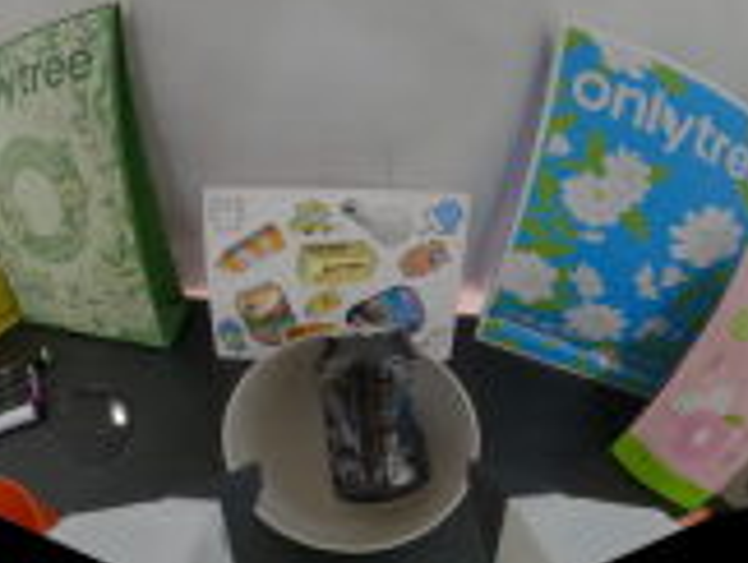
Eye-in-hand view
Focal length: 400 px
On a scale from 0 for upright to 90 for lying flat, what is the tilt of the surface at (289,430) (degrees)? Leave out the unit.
39
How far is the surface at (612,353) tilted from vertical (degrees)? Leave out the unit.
4
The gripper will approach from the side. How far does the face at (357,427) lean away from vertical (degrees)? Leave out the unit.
40
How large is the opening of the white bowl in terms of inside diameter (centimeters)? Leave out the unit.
13.9
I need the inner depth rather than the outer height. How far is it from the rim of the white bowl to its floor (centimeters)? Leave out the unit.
6.3
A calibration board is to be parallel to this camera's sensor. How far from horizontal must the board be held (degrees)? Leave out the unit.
48
